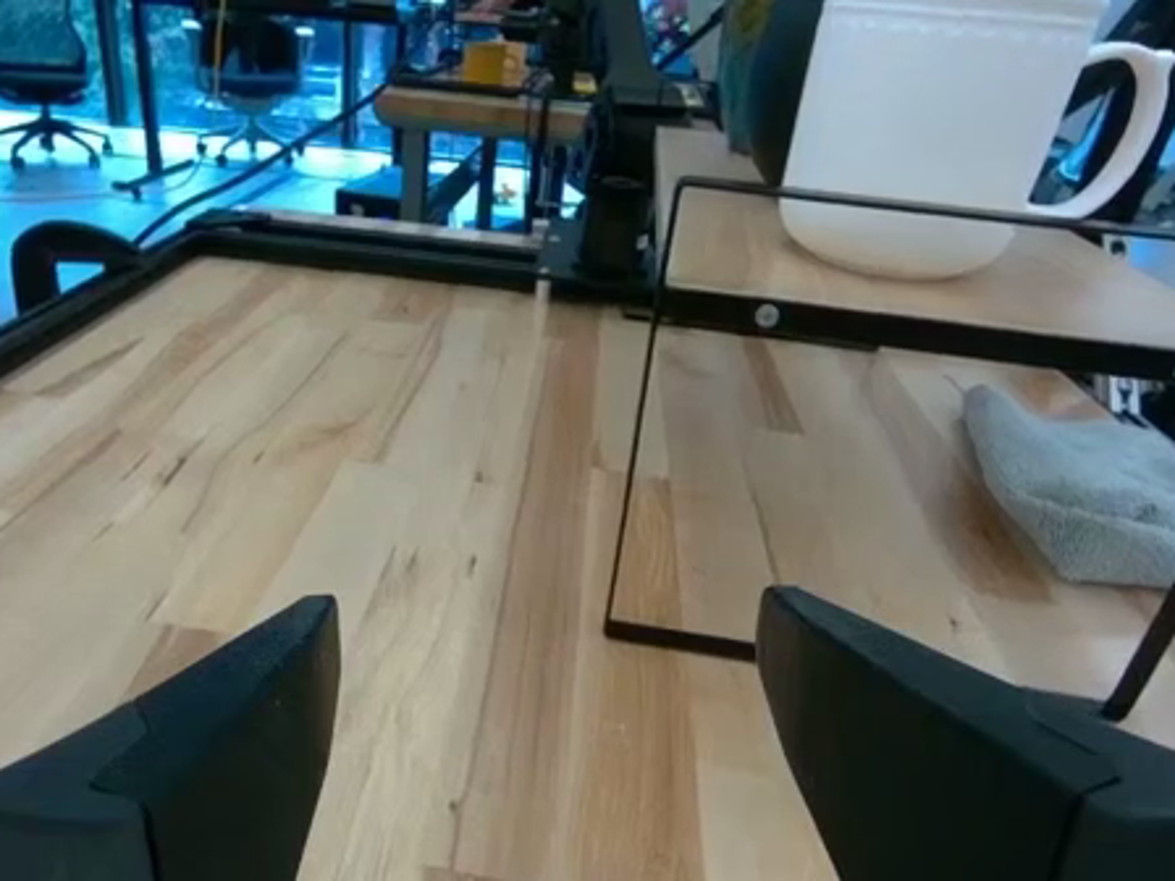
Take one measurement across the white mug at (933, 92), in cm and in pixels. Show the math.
Actual size ~ 12.5 cm
Opposite edges: (806, 79), (1160, 117)
Size in the image = sqrt((1160 - 806)**2 + (117 - 79)**2) = 356 px
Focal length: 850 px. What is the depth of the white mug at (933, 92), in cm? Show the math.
Depth = focal length * actual size / size in the image = 850 * 12.5 / 356 = 29.8 cm
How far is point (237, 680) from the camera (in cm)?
7.9
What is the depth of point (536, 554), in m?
0.405
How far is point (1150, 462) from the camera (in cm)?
49.1
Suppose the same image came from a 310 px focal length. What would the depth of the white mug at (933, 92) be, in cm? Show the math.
Depth = focal length * actual size / size in the image = 310 * 12.5 / 356 = 10.9 cm
